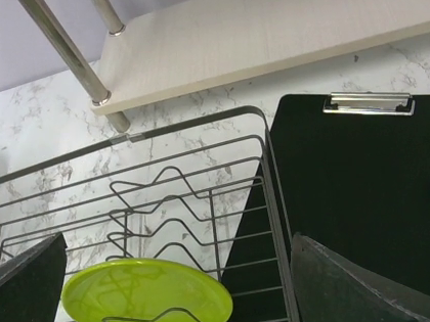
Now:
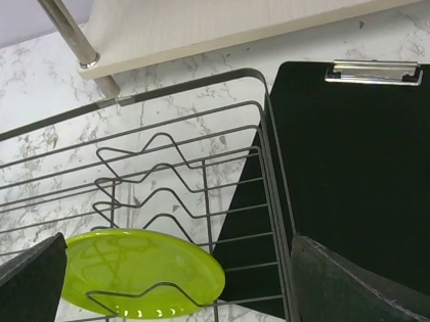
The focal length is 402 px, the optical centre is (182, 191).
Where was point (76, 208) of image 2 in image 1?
[90, 237]
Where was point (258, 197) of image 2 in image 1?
[262, 225]
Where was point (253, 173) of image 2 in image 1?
[257, 201]
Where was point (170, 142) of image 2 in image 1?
[178, 174]
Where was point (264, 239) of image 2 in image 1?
[269, 265]
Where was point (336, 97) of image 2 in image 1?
[334, 128]
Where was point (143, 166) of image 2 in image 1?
[154, 196]
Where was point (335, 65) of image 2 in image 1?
[332, 97]
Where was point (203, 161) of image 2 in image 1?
[210, 190]
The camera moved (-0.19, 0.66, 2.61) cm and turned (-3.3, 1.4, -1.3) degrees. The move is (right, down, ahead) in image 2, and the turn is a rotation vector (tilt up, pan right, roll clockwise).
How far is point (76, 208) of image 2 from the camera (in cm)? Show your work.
In image 1: (90, 237)
Lens distortion: small
With the camera's turn undone = (90, 237) rotated by (3.3, -1.4, 1.3) degrees = (79, 212)
Shift in y = 212 − 208 = 4 px, too small to triangulate
Estimated depth ≈ 49.9 cm
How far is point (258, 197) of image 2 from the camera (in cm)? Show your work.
In image 1: (262, 225)
Lens distortion: small
With the camera's turn undone = (262, 225) rotated by (3.3, -1.4, 1.3) degrees = (251, 203)
Shift in x = 251 − 258 = -7 px, too small to triangulate
Estimated depth ≈ 42.0 cm
